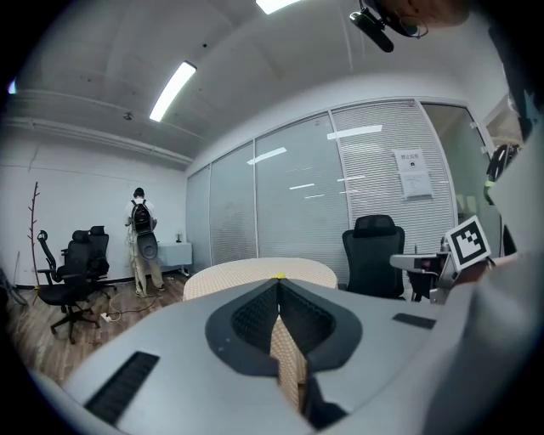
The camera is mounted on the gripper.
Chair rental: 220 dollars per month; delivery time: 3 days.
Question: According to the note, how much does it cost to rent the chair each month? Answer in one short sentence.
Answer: It costs 220 dollars per month to rent the chair.

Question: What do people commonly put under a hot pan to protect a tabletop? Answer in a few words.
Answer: A trivet or heat-proof mat

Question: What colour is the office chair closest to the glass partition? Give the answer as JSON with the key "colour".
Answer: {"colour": "black"}

Question: What distance is there between the point at (248, 262) and the table seen at (230, 276)? Measure in m.
Answer: Just about 0.37 metres.

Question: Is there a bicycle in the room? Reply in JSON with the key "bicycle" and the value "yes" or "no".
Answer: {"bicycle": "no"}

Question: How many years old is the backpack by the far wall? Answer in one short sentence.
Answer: The photo can't show how old the backpack is.

